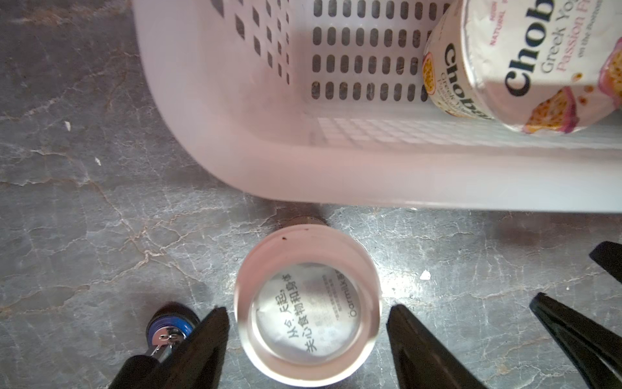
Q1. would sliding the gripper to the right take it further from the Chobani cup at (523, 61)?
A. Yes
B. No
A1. B. No

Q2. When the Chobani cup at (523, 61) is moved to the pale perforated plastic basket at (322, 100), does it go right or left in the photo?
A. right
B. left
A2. B. left

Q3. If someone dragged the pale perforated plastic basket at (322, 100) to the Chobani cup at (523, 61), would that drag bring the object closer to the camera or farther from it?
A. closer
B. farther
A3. A. closer

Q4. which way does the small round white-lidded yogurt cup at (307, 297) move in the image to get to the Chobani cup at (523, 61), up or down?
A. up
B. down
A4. A. up

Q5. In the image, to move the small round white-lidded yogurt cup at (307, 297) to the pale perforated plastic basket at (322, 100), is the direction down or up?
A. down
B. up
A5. B. up

